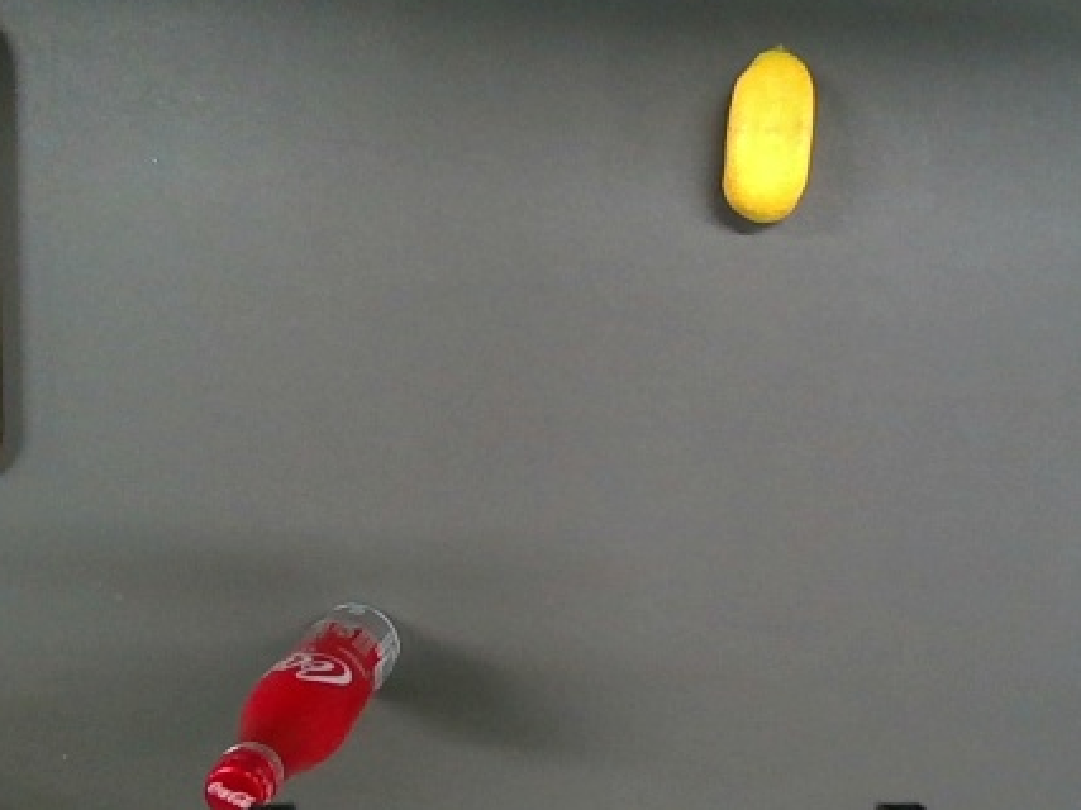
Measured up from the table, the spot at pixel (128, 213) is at 0.0 cm.
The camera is 57.4 cm above the table.
